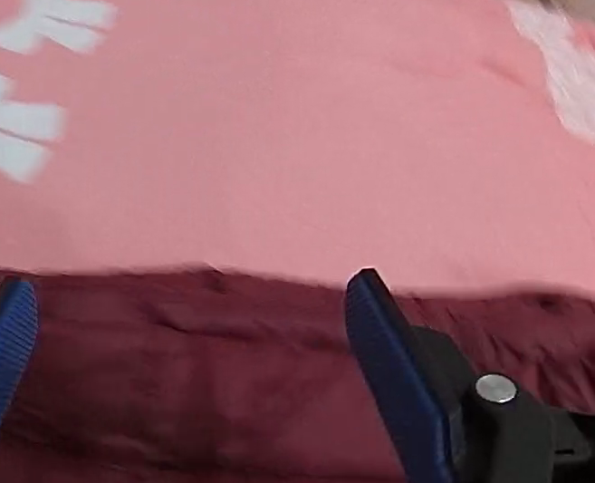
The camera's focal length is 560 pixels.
Point to a pink blanket, then give the depth in centimeters. Answer "absent" if you can't see it. -> (279, 123), 42.0 cm
